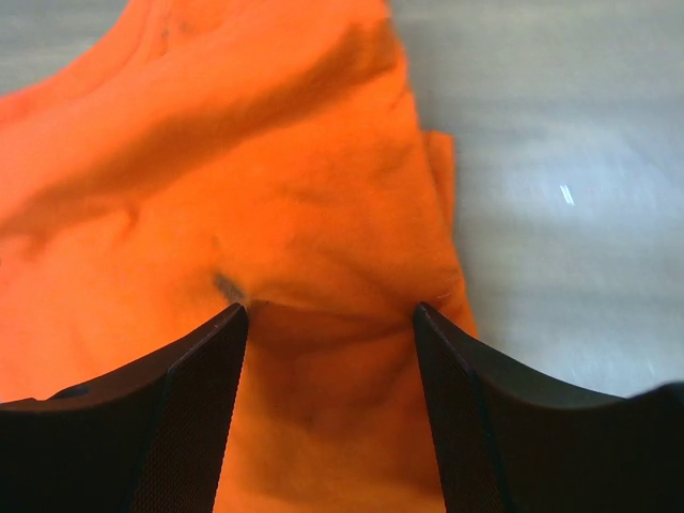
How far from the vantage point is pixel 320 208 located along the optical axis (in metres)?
0.141

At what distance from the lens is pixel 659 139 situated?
13.2cm

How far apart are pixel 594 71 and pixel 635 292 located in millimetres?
74

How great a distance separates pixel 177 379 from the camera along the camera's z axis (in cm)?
9.0

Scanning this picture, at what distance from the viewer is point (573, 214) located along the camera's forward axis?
5.54 inches

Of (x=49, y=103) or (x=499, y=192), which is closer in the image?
(x=499, y=192)

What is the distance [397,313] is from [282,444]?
0.201 feet

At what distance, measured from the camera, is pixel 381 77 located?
14.0 cm

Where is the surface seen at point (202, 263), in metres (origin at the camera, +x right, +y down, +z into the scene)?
(-0.052, 0.002, 0.153)

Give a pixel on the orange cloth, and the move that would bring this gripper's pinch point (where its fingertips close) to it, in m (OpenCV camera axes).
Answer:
(268, 172), offset (-0.020, -0.050, -0.003)

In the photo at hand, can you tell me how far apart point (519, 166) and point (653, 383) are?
87 mm

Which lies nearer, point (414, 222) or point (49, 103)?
point (414, 222)

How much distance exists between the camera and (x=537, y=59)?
0.452 feet

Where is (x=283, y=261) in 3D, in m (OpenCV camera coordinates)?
(-0.020, 0.001, 0.141)

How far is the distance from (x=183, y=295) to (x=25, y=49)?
0.142 meters

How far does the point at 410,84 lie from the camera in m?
0.149

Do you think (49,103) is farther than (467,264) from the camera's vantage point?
Yes

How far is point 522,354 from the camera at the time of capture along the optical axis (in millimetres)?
151
